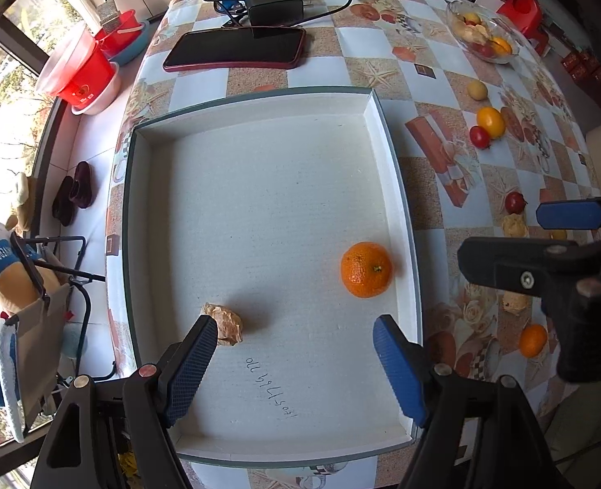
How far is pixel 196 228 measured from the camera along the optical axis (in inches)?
7.24

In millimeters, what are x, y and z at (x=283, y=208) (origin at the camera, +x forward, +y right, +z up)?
(185, -13, 27)

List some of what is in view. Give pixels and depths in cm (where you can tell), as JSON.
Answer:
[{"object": "black charger", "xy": [274, 8]}, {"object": "shallow white tray", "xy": [387, 145], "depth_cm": 16.3}, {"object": "orange", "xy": [367, 269], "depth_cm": 15.1}, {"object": "dark phone", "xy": [235, 49], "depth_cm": 20.4}, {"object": "crumpled tan husked fruit", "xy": [226, 324], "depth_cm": 15.2}]

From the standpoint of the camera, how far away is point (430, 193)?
7.45 inches

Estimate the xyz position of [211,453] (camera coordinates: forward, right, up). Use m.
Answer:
(0.140, -0.070, -0.166)

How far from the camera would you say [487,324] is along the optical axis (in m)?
0.175

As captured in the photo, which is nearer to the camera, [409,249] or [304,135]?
[409,249]

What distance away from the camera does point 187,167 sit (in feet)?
0.625

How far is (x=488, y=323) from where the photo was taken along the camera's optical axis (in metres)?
0.175

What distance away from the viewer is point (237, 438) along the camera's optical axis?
161mm

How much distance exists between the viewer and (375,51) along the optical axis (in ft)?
0.687

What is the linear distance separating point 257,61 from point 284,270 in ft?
0.671

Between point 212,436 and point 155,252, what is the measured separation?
165mm

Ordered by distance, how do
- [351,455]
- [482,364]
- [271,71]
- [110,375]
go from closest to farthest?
1. [351,455]
2. [482,364]
3. [271,71]
4. [110,375]

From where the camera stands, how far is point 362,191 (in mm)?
187

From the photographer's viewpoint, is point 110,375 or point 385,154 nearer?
point 385,154

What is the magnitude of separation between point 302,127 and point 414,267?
0.458 ft

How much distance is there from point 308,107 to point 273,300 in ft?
0.510
